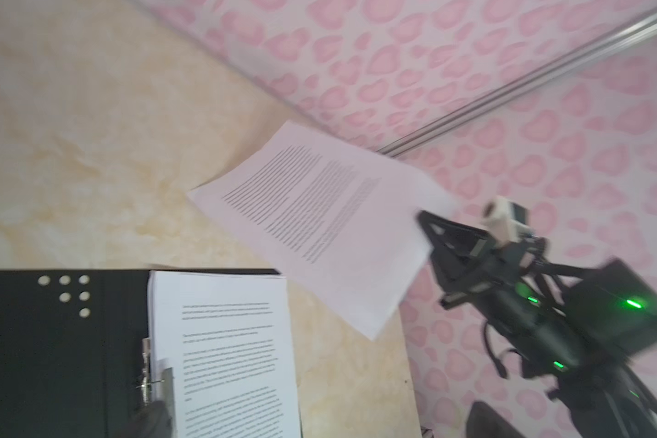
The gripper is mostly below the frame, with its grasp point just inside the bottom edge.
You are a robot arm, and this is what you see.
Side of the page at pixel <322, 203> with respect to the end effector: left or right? Looks like right.
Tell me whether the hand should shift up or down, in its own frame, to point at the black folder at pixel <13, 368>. It's down.
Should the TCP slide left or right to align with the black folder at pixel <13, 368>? Hmm, left.
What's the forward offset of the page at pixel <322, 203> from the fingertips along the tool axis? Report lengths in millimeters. It's 329 mm.
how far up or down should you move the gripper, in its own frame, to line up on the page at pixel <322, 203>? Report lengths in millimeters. Move 53 mm down.
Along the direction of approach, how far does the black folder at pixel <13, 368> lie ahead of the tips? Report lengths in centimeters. Roughly 11.9 cm ahead of the tips.
